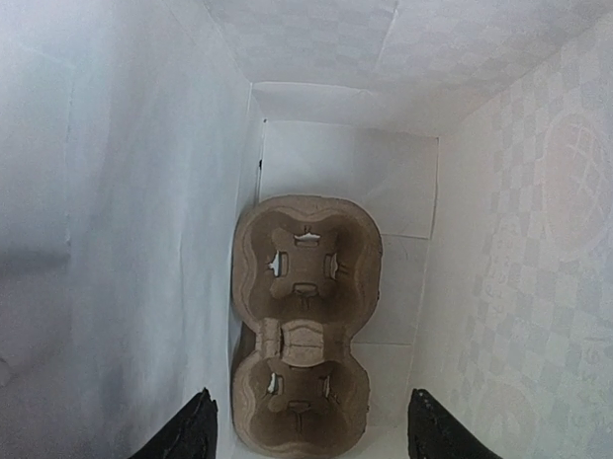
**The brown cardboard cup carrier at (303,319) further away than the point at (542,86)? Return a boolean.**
true

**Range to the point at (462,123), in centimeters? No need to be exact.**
22

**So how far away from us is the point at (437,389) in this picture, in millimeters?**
211

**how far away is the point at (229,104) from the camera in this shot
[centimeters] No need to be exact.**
17

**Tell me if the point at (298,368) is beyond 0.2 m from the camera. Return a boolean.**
true

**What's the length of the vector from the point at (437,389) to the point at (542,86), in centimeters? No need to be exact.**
21

